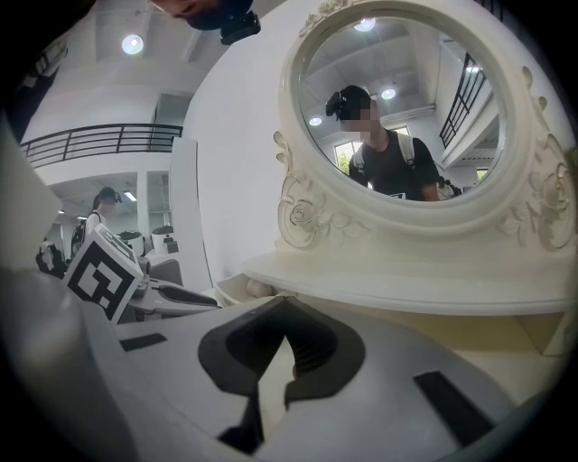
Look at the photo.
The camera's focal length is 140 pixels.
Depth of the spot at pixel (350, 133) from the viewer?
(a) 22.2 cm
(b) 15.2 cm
a
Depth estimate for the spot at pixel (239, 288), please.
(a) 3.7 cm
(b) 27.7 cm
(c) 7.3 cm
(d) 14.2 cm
b
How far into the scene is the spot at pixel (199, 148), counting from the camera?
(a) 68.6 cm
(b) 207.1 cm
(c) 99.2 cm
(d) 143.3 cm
c
